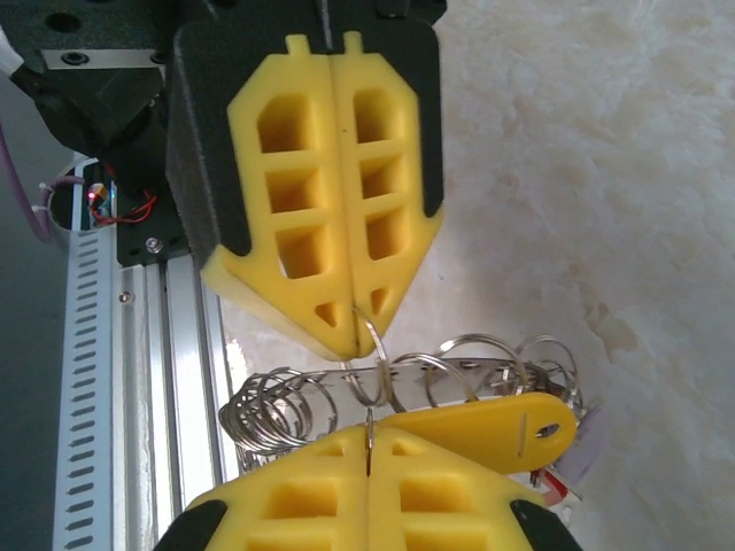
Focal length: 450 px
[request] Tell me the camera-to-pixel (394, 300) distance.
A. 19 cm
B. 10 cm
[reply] B
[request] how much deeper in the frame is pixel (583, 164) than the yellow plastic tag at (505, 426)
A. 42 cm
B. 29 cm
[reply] B
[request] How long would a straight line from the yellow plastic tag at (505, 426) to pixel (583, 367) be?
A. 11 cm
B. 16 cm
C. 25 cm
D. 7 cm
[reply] C
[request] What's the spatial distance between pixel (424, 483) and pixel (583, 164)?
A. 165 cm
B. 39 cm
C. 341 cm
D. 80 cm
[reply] B
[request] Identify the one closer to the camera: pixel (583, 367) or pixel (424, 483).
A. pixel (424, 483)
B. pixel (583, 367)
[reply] A
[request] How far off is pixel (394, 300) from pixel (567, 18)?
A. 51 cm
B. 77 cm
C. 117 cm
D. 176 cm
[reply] A
